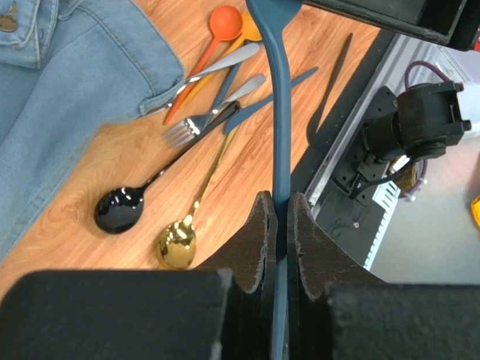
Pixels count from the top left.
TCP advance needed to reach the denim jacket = 20.3 centimetres
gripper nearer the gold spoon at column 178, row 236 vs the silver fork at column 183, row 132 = The gold spoon
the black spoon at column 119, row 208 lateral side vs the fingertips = Left
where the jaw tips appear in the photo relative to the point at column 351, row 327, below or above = Above
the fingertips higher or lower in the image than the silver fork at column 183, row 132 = Lower
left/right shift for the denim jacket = 22.2 centimetres to the left
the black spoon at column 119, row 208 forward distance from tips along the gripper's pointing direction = 9.7 centimetres
